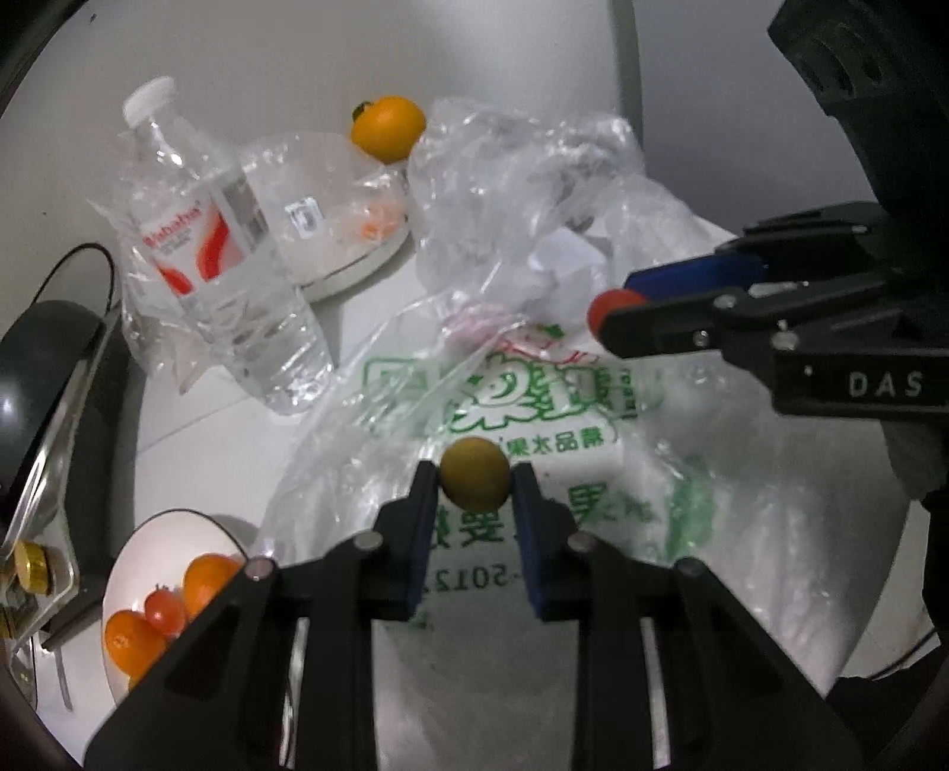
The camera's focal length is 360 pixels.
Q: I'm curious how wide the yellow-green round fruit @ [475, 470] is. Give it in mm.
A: The real-world width of the yellow-green round fruit @ [475, 470] is close to 22 mm.
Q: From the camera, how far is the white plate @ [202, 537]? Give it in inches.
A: The white plate @ [202, 537] lies at roughly 5.6 in from the camera.
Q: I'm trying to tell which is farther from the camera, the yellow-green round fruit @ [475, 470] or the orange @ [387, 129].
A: Between the yellow-green round fruit @ [475, 470] and the orange @ [387, 129], the greater distance from the camera belongs to the orange.
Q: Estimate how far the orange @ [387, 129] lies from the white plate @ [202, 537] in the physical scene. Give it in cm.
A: The vector from the white plate @ [202, 537] to the orange @ [387, 129] has a length of 43.4 cm.
